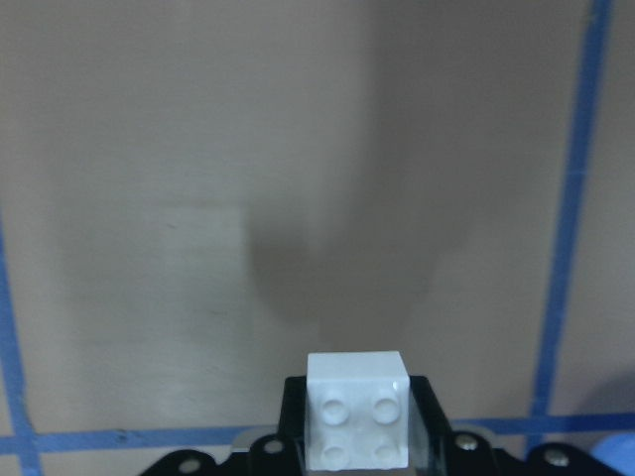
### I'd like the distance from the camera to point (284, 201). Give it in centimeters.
19.8 centimeters.

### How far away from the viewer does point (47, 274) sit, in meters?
0.202 meters.

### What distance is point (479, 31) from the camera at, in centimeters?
18.6 centimeters.

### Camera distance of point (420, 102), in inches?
7.5 inches.

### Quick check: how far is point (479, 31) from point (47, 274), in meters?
0.210 meters.

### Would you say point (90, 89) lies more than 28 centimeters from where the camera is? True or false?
False.

